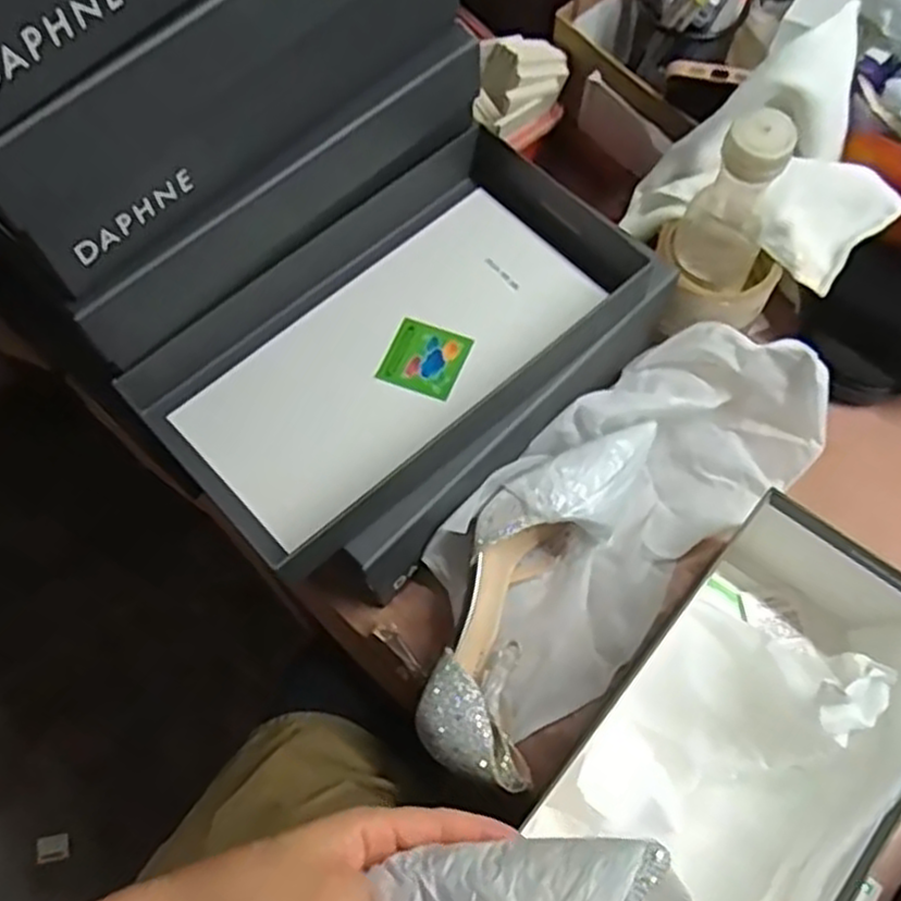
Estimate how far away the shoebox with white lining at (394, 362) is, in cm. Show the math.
Edges: (229, 523), (567, 189)
True size across the view ~ 31.6 cm
Apparent size = sqrt((567 - 229)**2 + (523 - 189)**2) = 475 px
Focal length ~ 790 px
Depth = focal length * true size / apparent size = 790 * 31.6 / 475 = 52.6 cm
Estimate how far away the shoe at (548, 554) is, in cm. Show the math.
Edges: (625, 428), (509, 794)
True size across the view ~ 25.3 cm
Apparent size = sqrt((625 - 509)**2 + (794 - 428)**2) = 384 px
Depth = focal length * true size / apparent size = 790 * 25.3 / 384 = 52.0 cm
